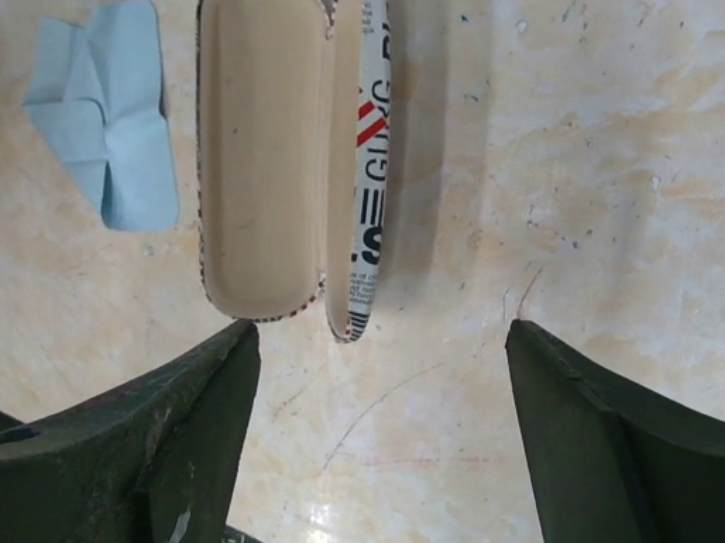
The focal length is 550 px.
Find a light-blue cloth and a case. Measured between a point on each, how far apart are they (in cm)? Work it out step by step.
Light-blue cloth: pixel (95, 95), depth ≈ 33.8 cm
Case: pixel (292, 74), depth ≈ 27.1 cm
Difference in the image plane ≈ 13.6 cm
Depth difference = 33.8 - 27.1 = 6.7 cm
Distance = √(difference in the image plane² + depth difference²) = √(13.6² + 6.7²) = 15.2 cm
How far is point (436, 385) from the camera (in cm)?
27.0
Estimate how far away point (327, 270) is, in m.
0.27
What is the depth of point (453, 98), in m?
0.25
